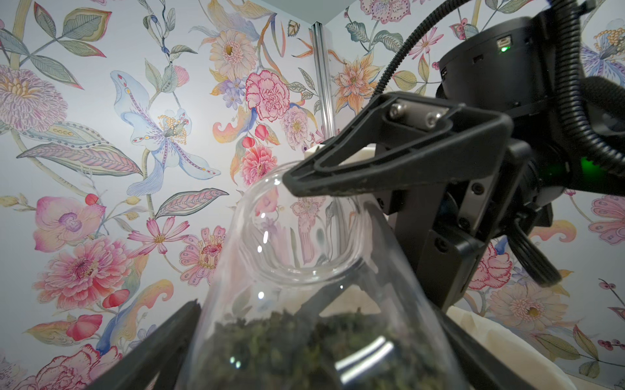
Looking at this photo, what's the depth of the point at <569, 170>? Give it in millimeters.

Around 116 millimeters

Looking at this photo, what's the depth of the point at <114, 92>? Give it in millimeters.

Around 431 millimeters

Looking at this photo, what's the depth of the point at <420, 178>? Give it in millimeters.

Around 79 millimeters

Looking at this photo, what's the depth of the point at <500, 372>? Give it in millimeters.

Around 60 millimeters

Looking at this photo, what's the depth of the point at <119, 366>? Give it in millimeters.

Around 61 millimeters

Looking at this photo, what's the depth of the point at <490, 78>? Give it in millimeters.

Around 124 millimeters

